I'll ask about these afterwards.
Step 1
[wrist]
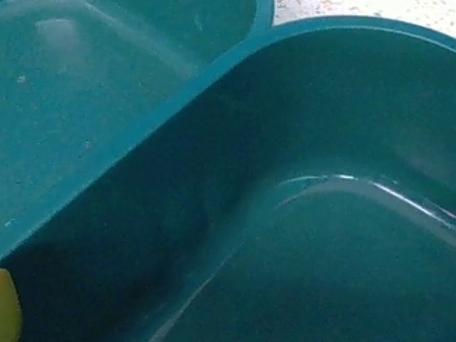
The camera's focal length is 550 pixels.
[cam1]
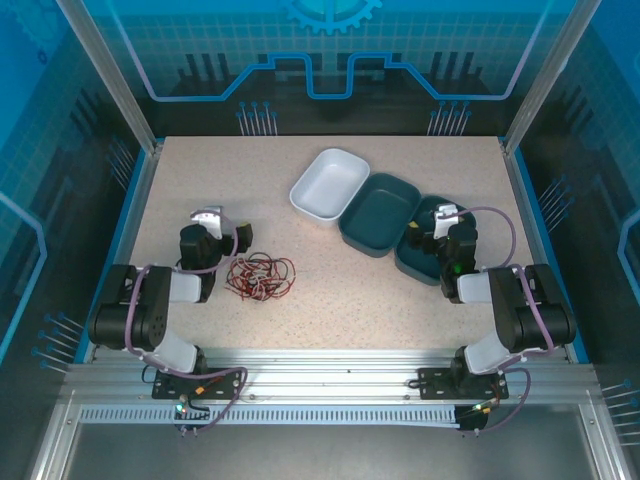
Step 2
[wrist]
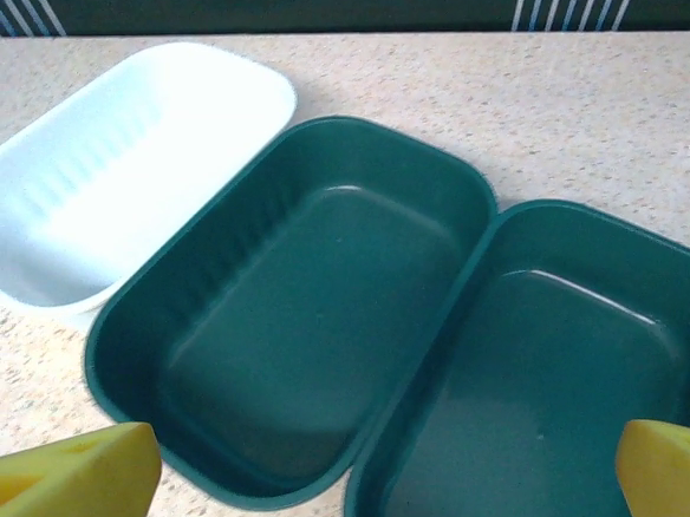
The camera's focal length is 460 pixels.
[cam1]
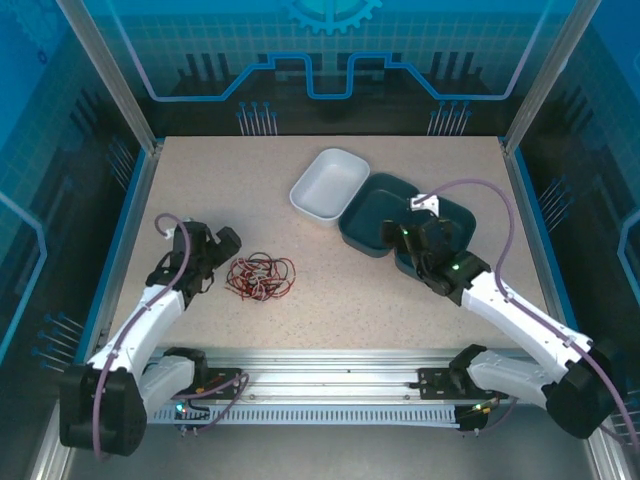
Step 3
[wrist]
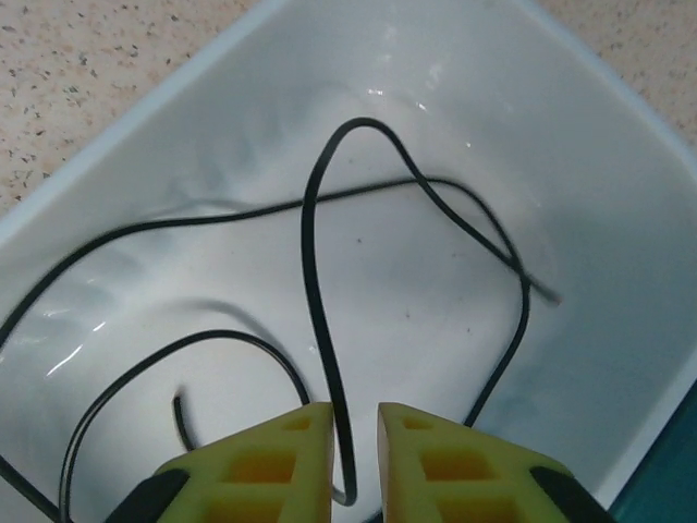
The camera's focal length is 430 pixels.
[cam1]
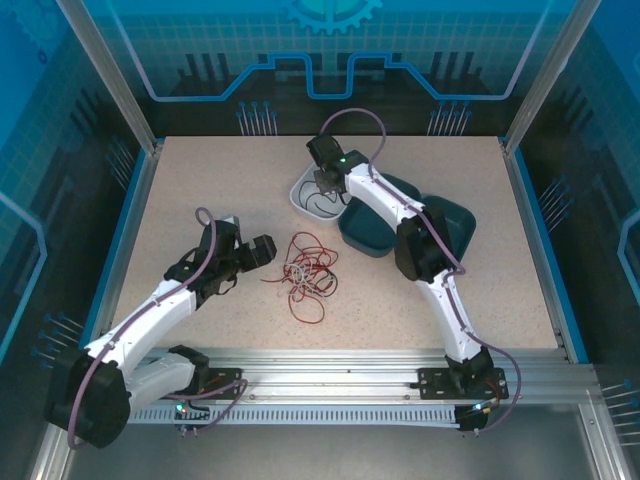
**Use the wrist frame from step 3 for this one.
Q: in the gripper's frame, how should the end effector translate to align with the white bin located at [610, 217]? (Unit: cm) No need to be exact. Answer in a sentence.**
Lining up the fingers on the white bin located at [610, 217] means moving them 9 cm right and 2 cm up.

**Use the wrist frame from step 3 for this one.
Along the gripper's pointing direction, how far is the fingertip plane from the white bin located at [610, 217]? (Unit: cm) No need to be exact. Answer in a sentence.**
The forward distance from the fingertips along the gripper's axis to the white bin located at [610, 217] is 8 cm.

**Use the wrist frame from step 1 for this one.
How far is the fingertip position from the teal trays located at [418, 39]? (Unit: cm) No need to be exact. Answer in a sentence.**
Distance from the claw tips to the teal trays located at [418, 39] is estimated at 9 cm.

